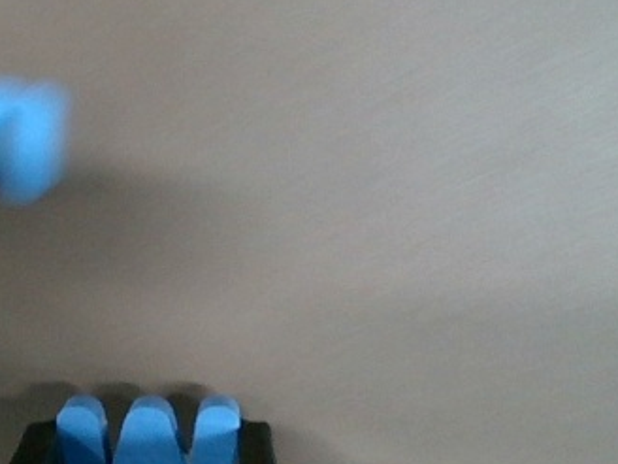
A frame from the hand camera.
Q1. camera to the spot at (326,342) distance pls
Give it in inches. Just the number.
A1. 6.7

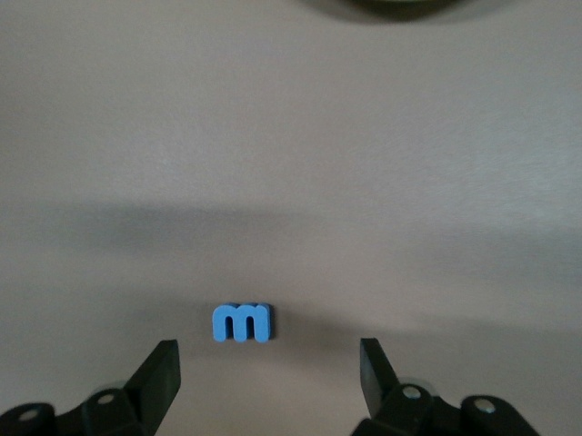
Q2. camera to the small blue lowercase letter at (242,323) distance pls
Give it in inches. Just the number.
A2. 8.8

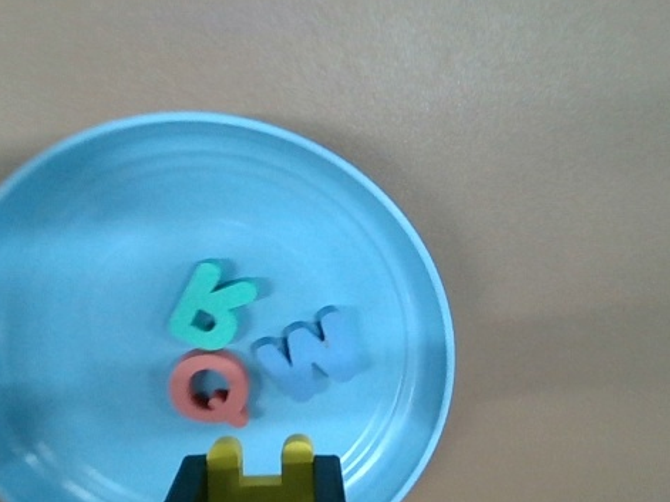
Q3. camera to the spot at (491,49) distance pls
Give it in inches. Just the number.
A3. 8.5

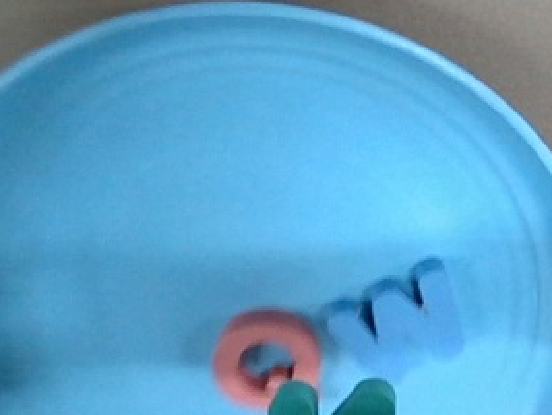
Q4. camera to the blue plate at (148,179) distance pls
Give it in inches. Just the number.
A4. 8.4

